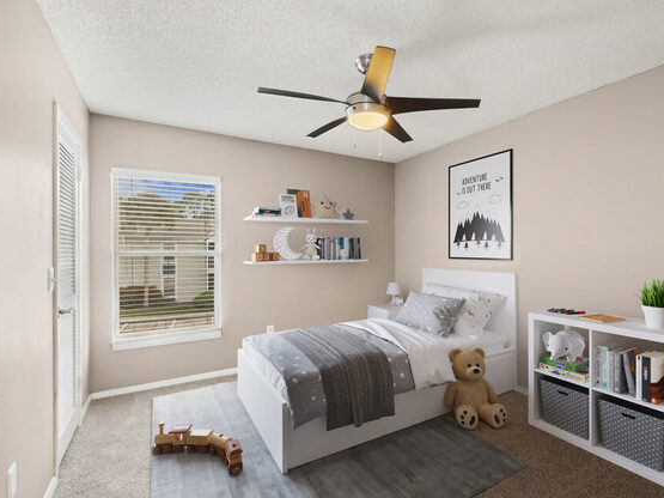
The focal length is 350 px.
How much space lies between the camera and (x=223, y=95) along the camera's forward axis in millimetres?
2871

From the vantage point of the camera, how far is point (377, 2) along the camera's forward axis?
177 cm

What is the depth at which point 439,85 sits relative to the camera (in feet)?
8.53

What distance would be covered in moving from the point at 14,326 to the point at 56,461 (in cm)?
109

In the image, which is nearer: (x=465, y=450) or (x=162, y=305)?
(x=465, y=450)

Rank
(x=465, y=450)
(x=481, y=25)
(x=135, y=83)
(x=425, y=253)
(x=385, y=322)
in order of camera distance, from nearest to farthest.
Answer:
(x=481, y=25) → (x=465, y=450) → (x=135, y=83) → (x=385, y=322) → (x=425, y=253)

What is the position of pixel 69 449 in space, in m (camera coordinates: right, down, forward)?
(-1.76, 1.36, 2.51)

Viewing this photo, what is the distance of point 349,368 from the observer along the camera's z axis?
2.36 meters

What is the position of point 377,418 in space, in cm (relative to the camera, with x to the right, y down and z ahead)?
(31, 114, 235)

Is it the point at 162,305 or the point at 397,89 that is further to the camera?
the point at 162,305

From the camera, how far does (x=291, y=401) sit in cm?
213

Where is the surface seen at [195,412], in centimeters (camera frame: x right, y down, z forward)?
(-112, 135, 300)

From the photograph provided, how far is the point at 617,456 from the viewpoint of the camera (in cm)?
208

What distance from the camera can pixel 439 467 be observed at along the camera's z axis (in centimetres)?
213

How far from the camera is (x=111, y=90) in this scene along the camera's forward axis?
285 centimetres

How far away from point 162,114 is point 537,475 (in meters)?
4.01

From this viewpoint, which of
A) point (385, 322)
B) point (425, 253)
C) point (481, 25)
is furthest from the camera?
point (425, 253)

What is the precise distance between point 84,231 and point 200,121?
55.5 inches

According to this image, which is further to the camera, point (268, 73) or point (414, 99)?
point (268, 73)

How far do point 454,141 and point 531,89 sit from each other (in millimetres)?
1289

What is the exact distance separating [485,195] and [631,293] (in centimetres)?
154

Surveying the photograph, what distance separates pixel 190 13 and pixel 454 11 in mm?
1387

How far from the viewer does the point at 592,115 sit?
2.61m
